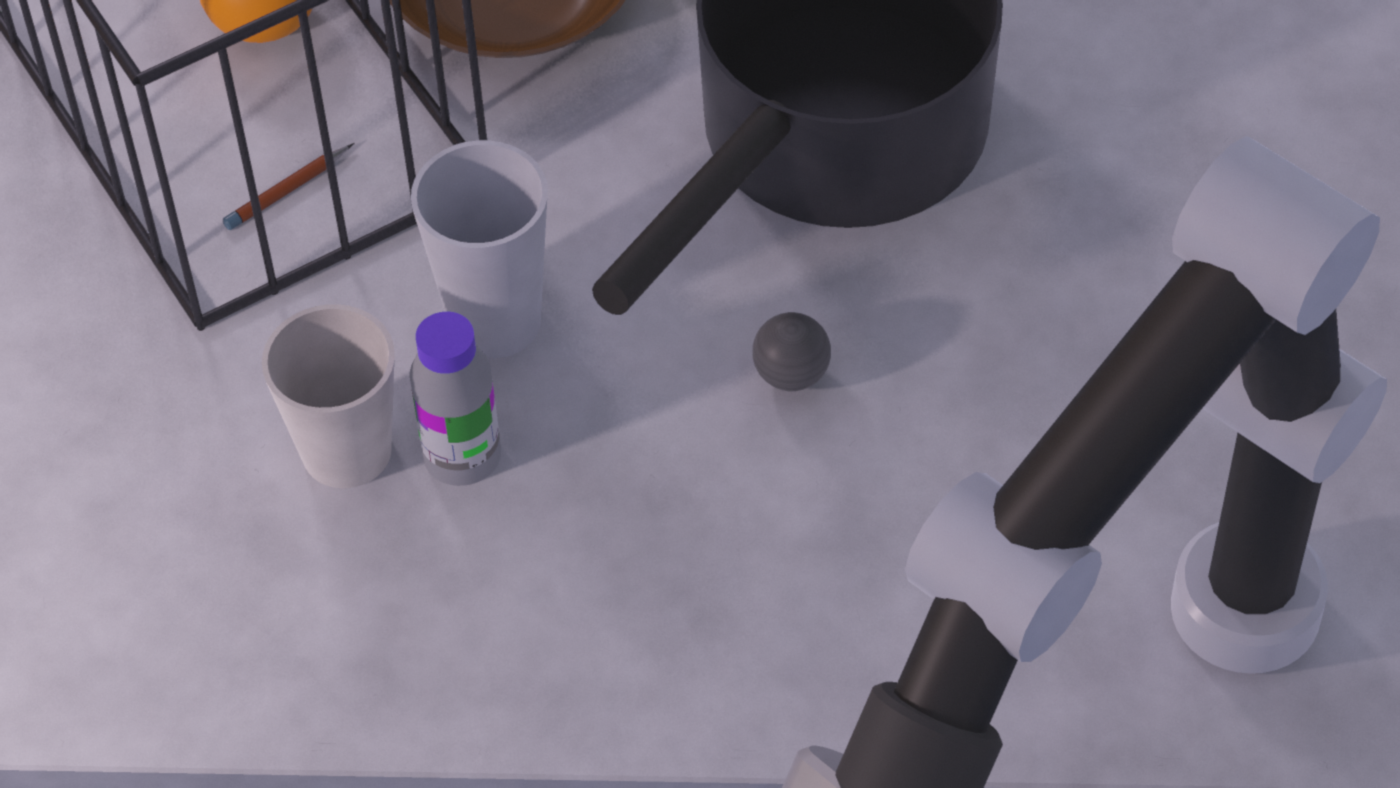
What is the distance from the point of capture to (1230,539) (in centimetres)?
159.3

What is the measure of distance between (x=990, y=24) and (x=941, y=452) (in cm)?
25.7

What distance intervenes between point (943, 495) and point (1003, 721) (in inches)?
5.48

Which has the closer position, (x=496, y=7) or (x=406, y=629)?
(x=406, y=629)

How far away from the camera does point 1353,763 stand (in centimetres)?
162.2

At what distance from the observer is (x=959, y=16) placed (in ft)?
6.128

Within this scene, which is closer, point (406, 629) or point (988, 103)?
point (406, 629)

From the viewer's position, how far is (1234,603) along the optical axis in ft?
5.347

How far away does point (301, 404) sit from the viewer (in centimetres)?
165.6

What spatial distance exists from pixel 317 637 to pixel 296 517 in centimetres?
7.6

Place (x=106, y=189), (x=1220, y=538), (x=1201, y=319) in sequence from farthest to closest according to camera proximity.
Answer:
(x=106, y=189) > (x=1220, y=538) > (x=1201, y=319)

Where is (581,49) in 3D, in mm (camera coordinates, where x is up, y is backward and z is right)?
(203, -1903, -70)

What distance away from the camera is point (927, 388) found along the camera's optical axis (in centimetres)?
175.9

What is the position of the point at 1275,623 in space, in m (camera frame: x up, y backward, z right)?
(-0.116, -1.629, 0.290)

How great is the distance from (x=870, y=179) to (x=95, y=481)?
1.486ft

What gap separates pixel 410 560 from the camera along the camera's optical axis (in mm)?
1703

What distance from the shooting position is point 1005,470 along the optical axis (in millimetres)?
1727
